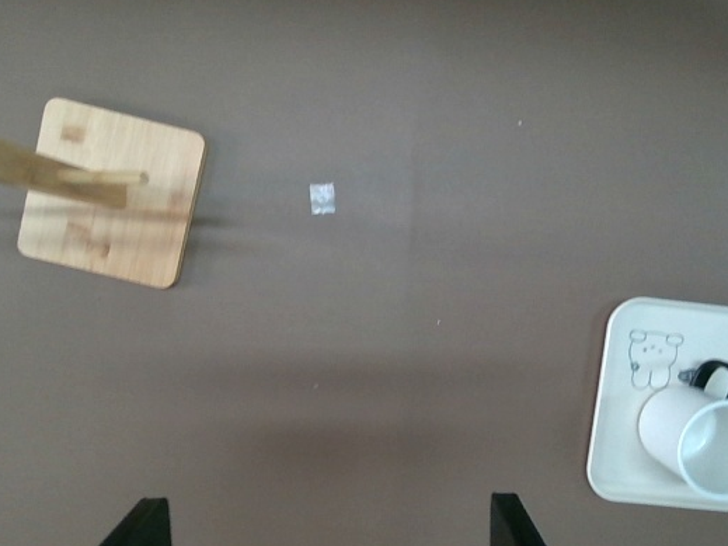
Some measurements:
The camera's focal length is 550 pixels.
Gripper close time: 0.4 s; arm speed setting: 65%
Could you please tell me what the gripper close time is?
The gripper close time is 0.4 s.

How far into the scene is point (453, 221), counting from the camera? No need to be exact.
57 cm

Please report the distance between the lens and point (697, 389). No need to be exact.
56 cm

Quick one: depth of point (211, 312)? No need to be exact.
56 cm

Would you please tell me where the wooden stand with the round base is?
The wooden stand is on the left, but its base is square with rounded corners, not round.

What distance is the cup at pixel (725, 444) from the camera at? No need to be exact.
56 cm

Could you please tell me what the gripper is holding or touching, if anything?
Nothing at all.

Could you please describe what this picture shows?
The picture looks down on a brownish-grey surface with a wooden stand on the left, a small shiny silvery square near the middle, and a white tray with a bear drawing on the right that holds a white cup and a partly visible black item, with two dark gripper tips at the bottom edge.

